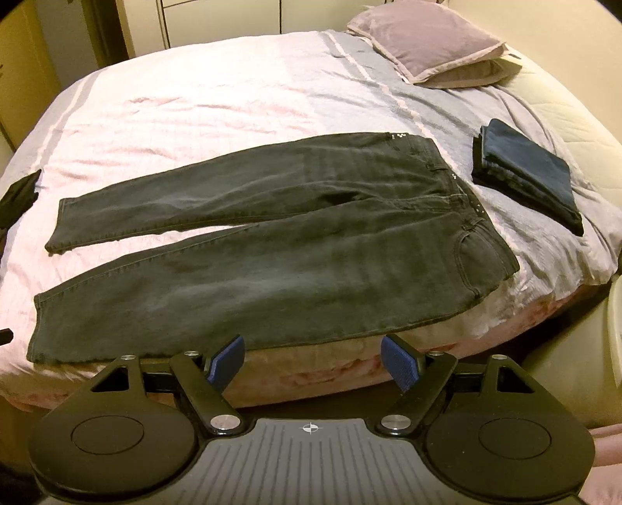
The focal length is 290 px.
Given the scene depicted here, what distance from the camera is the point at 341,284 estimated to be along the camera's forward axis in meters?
0.420

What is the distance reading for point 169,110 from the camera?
0.654 meters

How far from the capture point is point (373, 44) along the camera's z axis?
0.924m

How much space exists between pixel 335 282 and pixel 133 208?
1.314ft

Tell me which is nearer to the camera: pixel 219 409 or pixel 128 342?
pixel 219 409

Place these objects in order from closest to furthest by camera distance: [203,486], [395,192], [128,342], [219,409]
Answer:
[203,486]
[219,409]
[128,342]
[395,192]

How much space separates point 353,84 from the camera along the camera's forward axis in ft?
2.449

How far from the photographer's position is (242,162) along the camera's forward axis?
551 mm

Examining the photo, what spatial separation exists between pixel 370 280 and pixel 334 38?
1125 mm

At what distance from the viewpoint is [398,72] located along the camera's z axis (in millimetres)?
826

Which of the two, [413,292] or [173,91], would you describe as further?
[173,91]

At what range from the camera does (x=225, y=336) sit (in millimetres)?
373

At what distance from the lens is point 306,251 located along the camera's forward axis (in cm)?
44.3

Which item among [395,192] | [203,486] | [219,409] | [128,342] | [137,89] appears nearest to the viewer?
[203,486]

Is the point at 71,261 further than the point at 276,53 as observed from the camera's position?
No

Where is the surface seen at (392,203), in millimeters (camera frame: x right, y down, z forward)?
(158, -108, 487)

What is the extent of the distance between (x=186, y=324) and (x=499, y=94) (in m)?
1.210

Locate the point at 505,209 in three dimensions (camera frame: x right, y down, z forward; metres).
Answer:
(0.433, -0.116, 0.498)

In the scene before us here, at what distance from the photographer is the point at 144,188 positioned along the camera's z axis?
51.7 centimetres

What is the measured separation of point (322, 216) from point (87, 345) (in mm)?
439

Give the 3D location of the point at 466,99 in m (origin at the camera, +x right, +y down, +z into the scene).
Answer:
(0.560, -0.563, 0.752)

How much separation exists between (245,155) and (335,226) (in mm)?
257

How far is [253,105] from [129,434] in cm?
76.3
